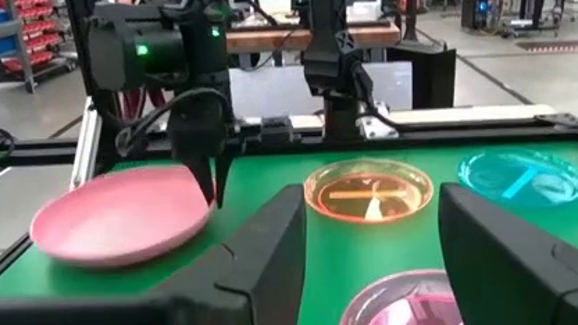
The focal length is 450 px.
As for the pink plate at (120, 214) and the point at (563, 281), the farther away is the pink plate at (120, 214).
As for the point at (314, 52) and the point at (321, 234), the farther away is the point at (314, 52).
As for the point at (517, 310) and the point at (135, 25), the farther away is the point at (135, 25).
